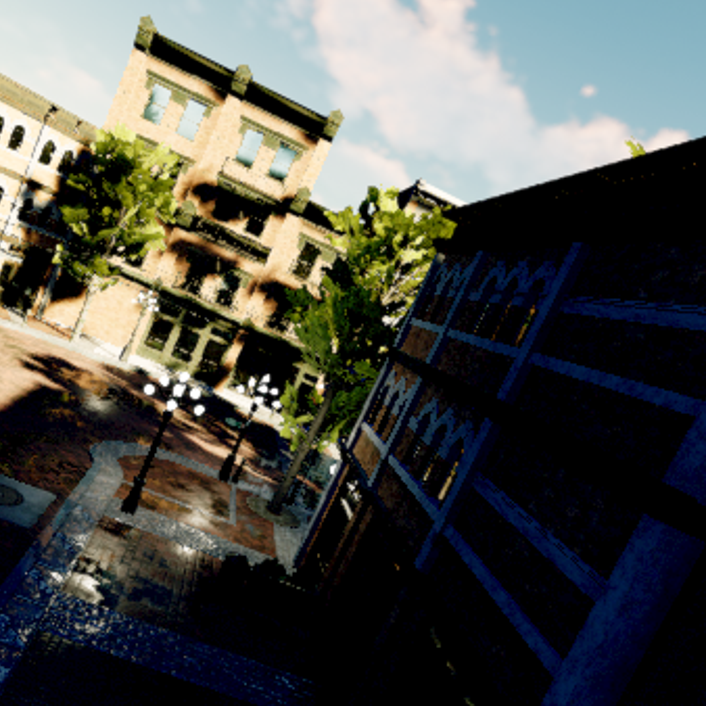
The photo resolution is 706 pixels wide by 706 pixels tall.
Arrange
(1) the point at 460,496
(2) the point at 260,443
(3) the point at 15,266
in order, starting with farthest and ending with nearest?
(3) the point at 15,266
(2) the point at 260,443
(1) the point at 460,496

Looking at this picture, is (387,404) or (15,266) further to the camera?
(15,266)

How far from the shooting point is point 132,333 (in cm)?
3167

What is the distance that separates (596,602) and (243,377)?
31.5 meters

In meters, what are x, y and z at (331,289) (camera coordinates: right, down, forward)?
(-0.70, -1.77, 19.12)

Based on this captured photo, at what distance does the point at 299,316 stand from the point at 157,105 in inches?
746

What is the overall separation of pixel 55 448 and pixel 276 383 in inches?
770

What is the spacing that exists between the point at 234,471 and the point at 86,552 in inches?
408

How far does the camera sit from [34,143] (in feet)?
98.0

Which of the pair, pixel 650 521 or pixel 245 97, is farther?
pixel 245 97

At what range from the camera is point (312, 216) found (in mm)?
35309

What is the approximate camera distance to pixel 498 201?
43.8 ft

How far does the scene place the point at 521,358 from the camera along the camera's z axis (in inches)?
392

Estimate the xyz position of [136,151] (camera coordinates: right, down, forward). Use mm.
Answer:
(-9365, -8580, 28489)

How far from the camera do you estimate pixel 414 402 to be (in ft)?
45.1

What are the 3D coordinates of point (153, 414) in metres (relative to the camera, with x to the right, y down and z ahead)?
(-7.91, 2.45, 25.55)

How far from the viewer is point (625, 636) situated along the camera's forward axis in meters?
6.06

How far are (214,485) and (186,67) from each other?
2286cm

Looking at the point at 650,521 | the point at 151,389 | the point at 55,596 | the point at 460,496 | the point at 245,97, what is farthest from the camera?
the point at 245,97

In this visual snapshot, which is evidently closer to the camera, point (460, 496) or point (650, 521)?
point (650, 521)

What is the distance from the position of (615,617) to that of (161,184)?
92.6ft

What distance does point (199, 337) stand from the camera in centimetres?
3508

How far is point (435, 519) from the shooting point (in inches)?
411
